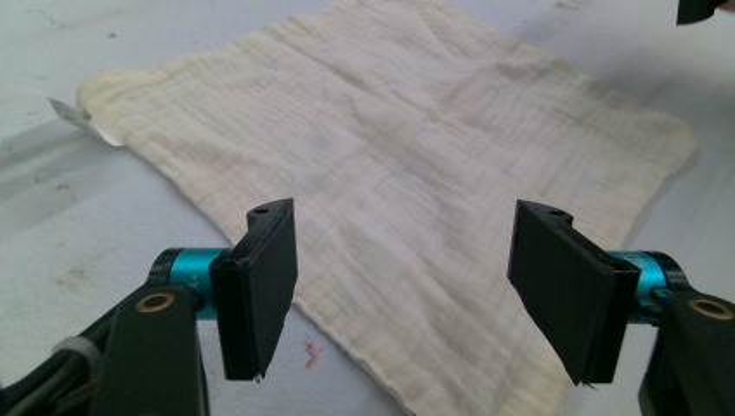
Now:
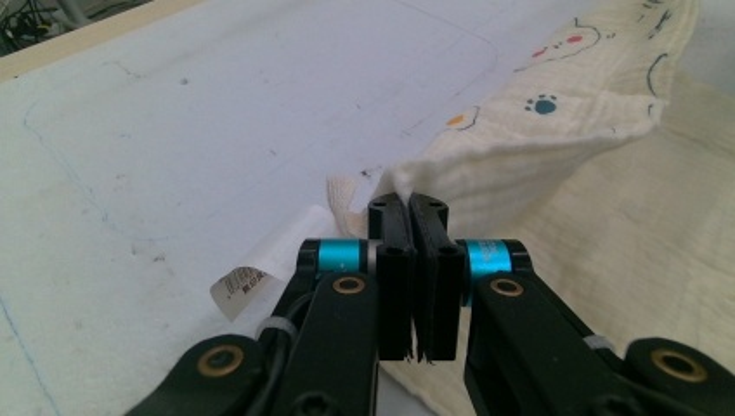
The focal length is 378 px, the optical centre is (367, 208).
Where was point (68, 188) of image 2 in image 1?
out of view
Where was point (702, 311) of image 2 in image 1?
hidden
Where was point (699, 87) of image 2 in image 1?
[587, 80]
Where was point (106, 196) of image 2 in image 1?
[14, 130]
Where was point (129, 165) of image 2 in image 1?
[43, 104]
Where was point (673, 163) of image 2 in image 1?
[555, 137]
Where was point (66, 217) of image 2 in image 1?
out of view
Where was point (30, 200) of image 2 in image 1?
out of view
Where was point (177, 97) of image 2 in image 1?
[104, 49]
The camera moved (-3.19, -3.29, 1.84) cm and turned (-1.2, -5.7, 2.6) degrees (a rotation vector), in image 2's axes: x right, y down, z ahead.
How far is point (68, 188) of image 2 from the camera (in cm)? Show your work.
Match in image 1: out of view, so can't triangulate
Depth ~ 20.9 cm
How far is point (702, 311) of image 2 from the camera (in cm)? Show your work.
Match in image 1: hidden, so can't triangulate
Depth ~ 17.0 cm
